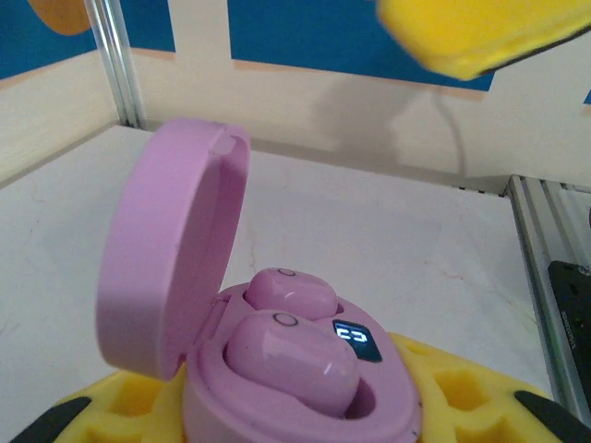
Q: Would the open purple case at <222, 410> be more than 0.9 inches from the camera in this shot?
Options: No | Yes
A: Yes
Q: Looking at this photo, what's the depth of point <37, 89>?
Options: 10 inches | 49 inches | 22 inches
A: 22 inches
Q: Which is the more faraway one, point <563, 262> or point <24, 31>?
Options: point <563, 262> | point <24, 31>
A: point <24, 31>
Q: How far does the camera sit from point <457, 136>?
Options: 3 inches | 12 inches | 23 inches | 6 inches
A: 23 inches
Q: What is the depth value of point <450, 215>?
Options: 30 inches | 20 inches
A: 20 inches
Q: Which one is farther, camera-wise: point <523, 45> or point <276, 27>?
Options: point <523, 45> | point <276, 27>
A: point <276, 27>
Q: For the log: distance between the open purple case at <222, 410> and point <523, 45>?
Options: 15 inches | 7 inches | 2 inches | 3 inches
A: 3 inches
